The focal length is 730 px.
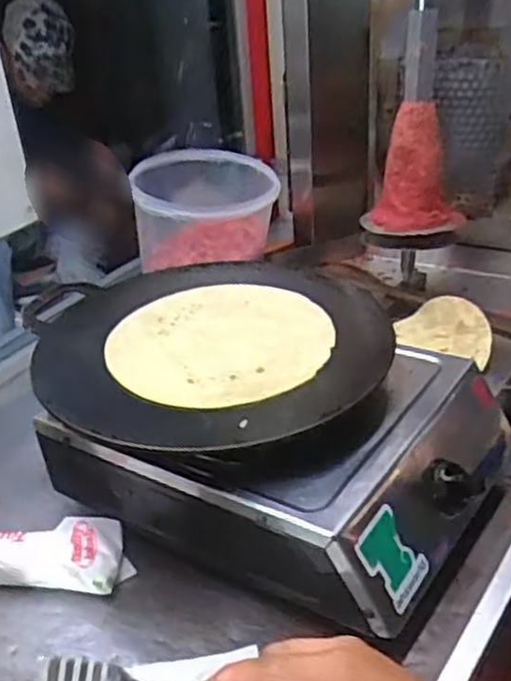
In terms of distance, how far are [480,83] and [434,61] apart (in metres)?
0.08

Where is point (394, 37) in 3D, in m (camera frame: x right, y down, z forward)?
(0.175, -0.386, 1.003)

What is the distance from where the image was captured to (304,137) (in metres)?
1.27

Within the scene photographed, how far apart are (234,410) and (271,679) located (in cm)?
24.1

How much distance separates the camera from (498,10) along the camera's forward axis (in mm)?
889

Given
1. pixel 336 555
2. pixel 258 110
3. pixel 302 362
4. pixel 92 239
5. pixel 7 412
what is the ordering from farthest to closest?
pixel 92 239 > pixel 258 110 > pixel 7 412 > pixel 302 362 > pixel 336 555

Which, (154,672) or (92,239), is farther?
(92,239)

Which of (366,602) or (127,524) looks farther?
(127,524)

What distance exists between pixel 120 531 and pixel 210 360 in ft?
0.61

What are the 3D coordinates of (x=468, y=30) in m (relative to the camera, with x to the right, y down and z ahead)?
(0.242, -0.354, 0.907)

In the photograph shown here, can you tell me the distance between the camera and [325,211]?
124.1cm

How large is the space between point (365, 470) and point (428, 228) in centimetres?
44.2

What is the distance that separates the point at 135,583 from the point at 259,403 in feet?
0.67

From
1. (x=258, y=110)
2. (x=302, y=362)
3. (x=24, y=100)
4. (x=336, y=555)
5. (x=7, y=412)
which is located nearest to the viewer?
(x=336, y=555)

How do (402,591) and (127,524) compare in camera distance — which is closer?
(402,591)

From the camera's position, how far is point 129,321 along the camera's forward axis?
0.76 m

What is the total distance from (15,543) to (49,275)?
1700 millimetres

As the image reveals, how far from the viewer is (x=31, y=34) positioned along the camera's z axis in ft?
6.08

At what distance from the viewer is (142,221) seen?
3.512 ft

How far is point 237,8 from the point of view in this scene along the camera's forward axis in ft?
4.13

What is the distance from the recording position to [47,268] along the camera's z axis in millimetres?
2250

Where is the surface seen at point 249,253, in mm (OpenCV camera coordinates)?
(-11, -127, 1119)

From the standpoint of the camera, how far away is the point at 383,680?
416 millimetres
